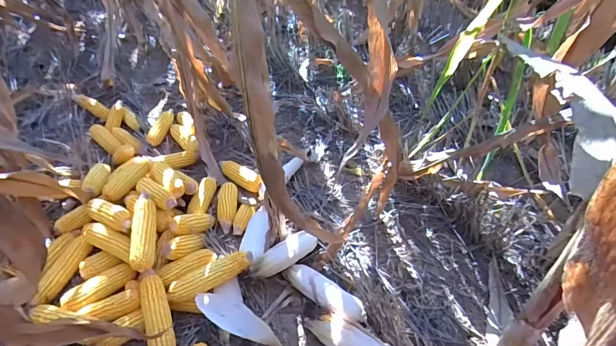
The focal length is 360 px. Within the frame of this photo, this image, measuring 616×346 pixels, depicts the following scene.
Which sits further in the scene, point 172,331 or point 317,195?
point 317,195

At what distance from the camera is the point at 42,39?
71.24 inches

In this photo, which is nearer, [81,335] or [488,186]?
[81,335]

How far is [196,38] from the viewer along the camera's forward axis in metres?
1.013

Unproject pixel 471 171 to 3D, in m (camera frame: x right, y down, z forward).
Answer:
(0.481, -0.005, 1.056)

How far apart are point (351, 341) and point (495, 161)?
0.791m

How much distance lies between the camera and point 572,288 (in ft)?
0.673

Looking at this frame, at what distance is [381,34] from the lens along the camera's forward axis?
68.3 centimetres

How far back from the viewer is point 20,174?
2.555 ft

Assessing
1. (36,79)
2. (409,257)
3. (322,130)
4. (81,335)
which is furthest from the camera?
(36,79)

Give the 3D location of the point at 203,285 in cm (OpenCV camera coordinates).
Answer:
(-24.4, 26.3, 83.7)

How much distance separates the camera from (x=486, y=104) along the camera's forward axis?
1.228m

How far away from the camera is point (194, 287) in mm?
838

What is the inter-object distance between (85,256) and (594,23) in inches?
48.49

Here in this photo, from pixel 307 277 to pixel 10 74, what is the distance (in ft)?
5.226

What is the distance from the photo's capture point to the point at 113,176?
105.5cm

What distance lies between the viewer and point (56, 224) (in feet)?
3.131

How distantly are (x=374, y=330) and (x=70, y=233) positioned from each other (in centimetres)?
81.3

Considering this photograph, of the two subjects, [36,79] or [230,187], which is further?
[36,79]

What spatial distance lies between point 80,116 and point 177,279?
0.896 meters

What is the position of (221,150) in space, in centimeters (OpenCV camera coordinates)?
(-31.3, -8.2, 130.3)

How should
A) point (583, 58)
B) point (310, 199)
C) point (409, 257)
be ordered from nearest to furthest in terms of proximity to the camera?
point (583, 58) < point (409, 257) < point (310, 199)

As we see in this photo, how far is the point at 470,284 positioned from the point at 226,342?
1.981 ft
